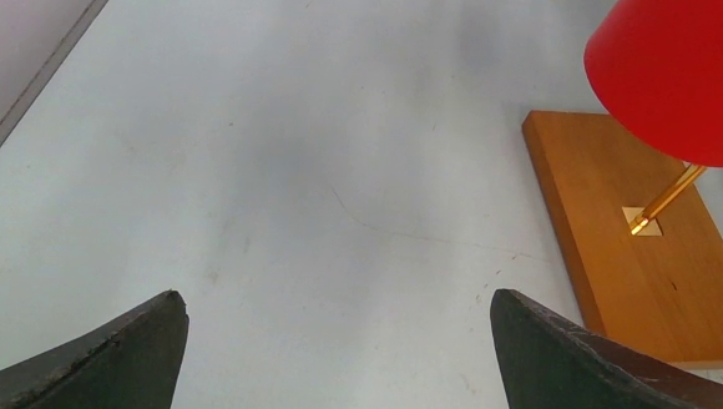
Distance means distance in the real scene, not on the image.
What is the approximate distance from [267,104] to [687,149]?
30.0 centimetres

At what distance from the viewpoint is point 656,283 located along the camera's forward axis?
14.28 inches

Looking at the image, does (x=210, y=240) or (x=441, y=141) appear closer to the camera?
(x=210, y=240)

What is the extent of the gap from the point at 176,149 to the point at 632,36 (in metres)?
0.296

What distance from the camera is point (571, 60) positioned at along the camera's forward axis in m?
0.522

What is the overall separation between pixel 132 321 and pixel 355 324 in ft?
0.747

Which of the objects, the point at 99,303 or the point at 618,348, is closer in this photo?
the point at 618,348

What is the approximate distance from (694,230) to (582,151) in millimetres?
97

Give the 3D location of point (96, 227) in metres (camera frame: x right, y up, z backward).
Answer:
(-0.170, -0.015, -0.336)

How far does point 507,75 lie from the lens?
19.41 inches

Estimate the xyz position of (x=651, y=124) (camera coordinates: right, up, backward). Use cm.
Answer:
(10.7, 2.9, -20.3)

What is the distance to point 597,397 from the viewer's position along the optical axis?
0.087 m

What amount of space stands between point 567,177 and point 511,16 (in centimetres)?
21.8

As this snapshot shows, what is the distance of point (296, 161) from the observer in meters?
0.395

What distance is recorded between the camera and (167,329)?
0.427 ft

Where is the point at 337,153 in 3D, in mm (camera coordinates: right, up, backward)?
(-19, 37, -406)

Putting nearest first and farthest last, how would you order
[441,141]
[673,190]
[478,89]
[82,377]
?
[82,377] → [673,190] → [441,141] → [478,89]

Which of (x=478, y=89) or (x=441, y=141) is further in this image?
(x=478, y=89)

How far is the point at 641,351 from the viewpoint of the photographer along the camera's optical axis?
1.087 ft

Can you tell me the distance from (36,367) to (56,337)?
0.790ft

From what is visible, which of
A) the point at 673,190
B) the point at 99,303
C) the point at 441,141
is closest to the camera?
the point at 99,303

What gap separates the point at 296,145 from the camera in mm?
404

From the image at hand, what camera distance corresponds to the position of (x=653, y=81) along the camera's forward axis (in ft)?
0.645
